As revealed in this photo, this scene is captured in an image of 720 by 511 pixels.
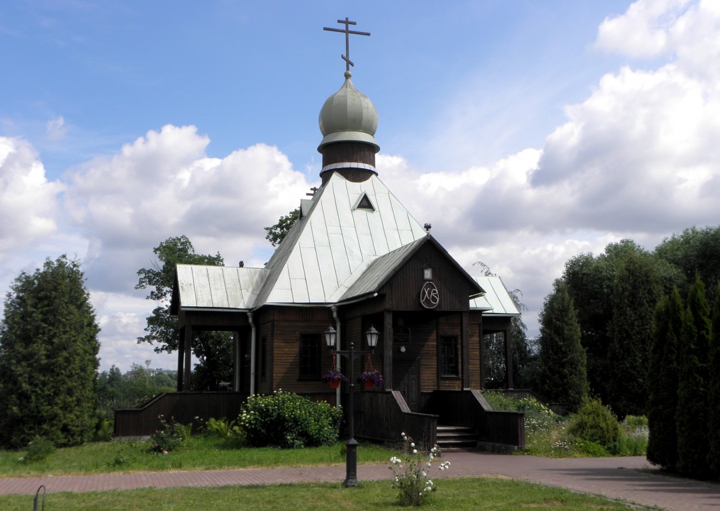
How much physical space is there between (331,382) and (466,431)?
3860 millimetres

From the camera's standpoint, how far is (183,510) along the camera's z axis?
9289mm

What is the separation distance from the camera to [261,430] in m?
17.4

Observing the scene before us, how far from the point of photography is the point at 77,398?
19.6 m

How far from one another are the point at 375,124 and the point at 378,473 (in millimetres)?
16251

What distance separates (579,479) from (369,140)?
16.8 metres

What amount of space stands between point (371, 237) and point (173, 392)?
8084 millimetres

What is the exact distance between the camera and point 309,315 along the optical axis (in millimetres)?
20906

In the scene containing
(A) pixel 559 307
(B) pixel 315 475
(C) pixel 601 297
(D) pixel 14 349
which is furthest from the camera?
(C) pixel 601 297

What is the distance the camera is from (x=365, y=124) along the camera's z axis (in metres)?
26.0

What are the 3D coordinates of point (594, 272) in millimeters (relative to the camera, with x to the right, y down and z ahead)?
(11745, 851, 34532)

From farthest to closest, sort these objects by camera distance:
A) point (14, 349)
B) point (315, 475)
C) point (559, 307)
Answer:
point (559, 307)
point (14, 349)
point (315, 475)

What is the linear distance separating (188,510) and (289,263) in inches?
504

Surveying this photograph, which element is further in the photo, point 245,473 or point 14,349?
point 14,349

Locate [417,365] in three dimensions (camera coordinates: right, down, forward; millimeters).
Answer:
(1715, 3263, 20500)

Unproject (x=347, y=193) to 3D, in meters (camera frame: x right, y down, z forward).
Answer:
(-0.47, -2.23, 24.62)

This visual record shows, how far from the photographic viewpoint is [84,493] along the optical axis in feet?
35.7

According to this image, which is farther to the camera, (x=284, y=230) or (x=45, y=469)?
(x=284, y=230)

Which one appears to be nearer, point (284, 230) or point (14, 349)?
point (14, 349)

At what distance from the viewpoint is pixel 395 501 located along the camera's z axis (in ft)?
32.4

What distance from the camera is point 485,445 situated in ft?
55.6

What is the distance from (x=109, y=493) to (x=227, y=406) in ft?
34.9

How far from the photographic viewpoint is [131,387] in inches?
1345
